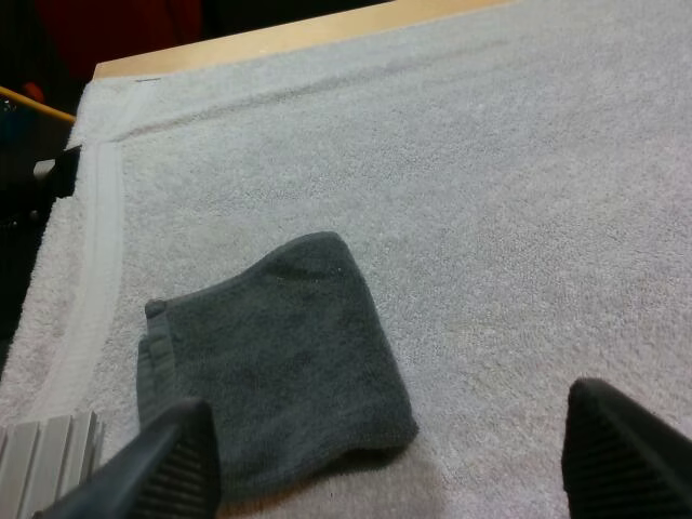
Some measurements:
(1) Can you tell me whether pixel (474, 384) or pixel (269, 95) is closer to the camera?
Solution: pixel (474, 384)
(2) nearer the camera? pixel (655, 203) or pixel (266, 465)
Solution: pixel (266, 465)
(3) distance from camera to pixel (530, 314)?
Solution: ~30.0 centimeters
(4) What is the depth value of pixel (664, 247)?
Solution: ~31.1 centimeters
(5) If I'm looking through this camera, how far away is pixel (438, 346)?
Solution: ~29.6 centimeters
